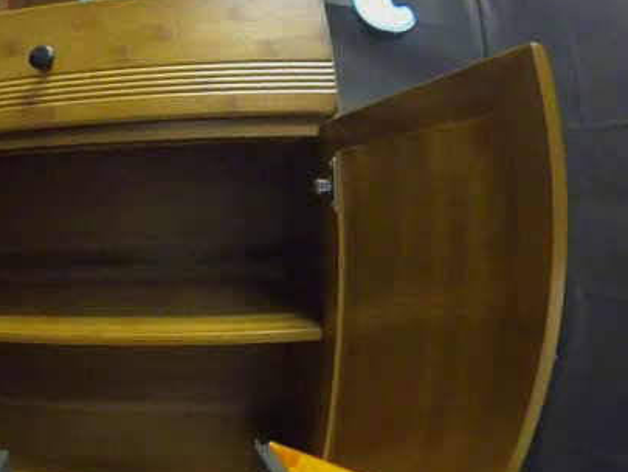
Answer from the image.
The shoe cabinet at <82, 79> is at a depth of 41.6 cm.
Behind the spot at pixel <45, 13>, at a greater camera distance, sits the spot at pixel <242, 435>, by 38.2 cm.
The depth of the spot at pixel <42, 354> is 78.4 cm.
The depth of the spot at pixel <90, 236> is 80.3 cm.
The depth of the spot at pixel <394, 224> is 37.7 cm.
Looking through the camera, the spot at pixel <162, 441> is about 73.0 cm away.
